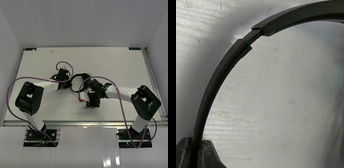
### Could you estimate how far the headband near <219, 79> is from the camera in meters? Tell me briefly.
About 0.125m from the camera.

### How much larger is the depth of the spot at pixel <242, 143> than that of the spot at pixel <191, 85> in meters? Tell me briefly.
0.023m behind.

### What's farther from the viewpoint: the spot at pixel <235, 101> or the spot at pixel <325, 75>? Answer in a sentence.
The spot at pixel <325, 75> is further away.

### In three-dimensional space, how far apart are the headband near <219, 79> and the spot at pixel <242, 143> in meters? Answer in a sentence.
It's about 0.054m.

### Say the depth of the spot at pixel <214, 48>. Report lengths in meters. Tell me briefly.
Depth: 0.143m.

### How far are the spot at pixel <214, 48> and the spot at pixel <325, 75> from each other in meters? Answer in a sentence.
They're about 0.079m apart.

